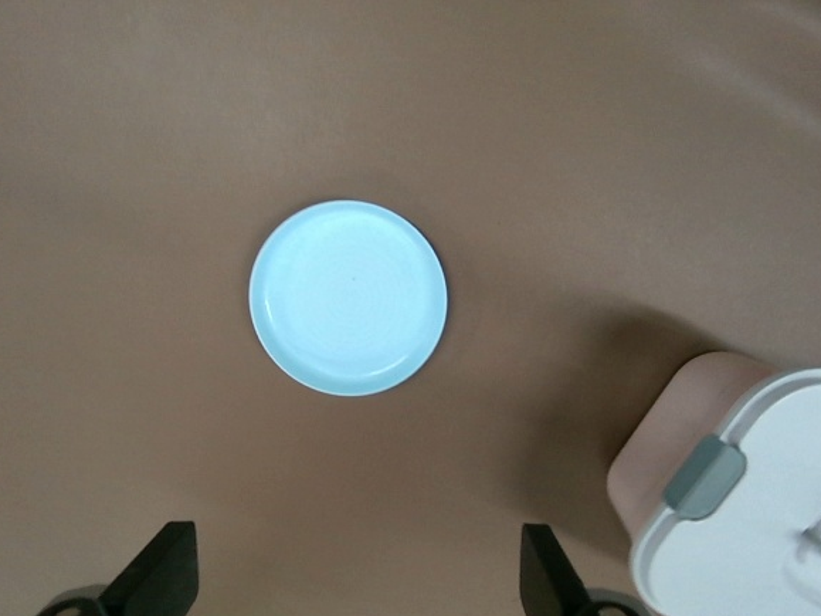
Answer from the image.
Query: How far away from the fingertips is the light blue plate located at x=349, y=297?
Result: About 38.4 centimeters.
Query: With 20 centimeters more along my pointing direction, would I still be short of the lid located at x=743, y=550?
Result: yes
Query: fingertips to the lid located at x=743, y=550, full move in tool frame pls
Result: It's 28.9 centimeters to the right, 12.2 centimeters down and 25.9 centimeters forward in the gripper's frame.
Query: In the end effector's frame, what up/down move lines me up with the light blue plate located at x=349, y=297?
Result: Go 7.7 centimeters up.
